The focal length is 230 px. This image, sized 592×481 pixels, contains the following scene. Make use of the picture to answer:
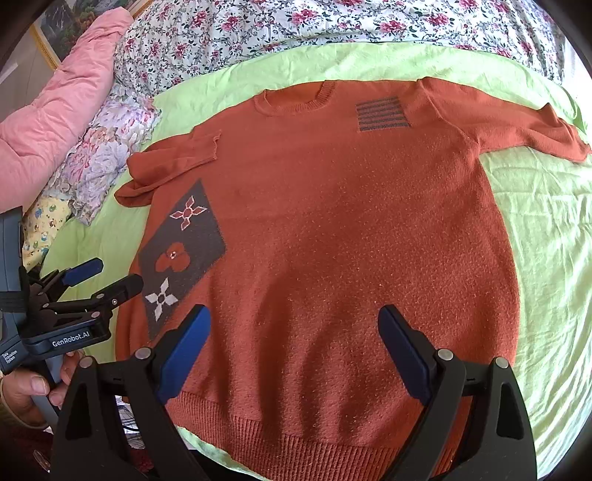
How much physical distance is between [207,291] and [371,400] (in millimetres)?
183

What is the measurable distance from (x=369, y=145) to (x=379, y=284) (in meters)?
0.17

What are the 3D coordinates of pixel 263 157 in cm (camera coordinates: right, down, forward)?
(-4.4, -12.3, 29.5)

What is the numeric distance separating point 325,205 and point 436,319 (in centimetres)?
15.2

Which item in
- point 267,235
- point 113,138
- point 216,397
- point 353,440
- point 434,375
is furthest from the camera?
point 113,138

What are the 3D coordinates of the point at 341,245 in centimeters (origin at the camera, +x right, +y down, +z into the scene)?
(4.1, -0.2, 20.4)

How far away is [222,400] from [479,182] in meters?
0.33

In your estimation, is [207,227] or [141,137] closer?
[207,227]

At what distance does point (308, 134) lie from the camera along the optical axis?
28.9 centimetres

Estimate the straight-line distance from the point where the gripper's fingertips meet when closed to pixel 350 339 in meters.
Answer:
0.06

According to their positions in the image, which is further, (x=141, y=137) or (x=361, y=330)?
(x=141, y=137)

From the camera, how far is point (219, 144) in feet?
1.14

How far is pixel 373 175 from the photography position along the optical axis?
225 millimetres

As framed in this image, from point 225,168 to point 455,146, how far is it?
1.017 feet

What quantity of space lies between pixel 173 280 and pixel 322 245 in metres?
0.18

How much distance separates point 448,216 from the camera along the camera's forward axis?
17.3cm

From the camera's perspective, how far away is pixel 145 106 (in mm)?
476

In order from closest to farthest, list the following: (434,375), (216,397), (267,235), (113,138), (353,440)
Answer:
1. (434,375)
2. (353,440)
3. (216,397)
4. (267,235)
5. (113,138)

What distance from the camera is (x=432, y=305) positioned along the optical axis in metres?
0.15

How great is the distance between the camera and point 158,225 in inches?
12.11

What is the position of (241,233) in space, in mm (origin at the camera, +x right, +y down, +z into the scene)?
(-59, -16, 247)

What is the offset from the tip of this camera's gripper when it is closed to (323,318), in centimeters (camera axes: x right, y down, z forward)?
(2.1, 2.0, 4.8)

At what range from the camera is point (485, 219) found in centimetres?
15.6

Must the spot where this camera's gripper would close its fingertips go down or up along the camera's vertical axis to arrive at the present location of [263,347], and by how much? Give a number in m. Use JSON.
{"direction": "down", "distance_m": 0.049}

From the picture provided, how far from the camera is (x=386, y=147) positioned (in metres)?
0.24

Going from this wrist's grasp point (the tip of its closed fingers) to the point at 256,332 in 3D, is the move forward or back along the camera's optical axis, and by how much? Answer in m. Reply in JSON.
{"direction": "forward", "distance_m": 0.059}

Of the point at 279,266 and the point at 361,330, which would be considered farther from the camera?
the point at 279,266
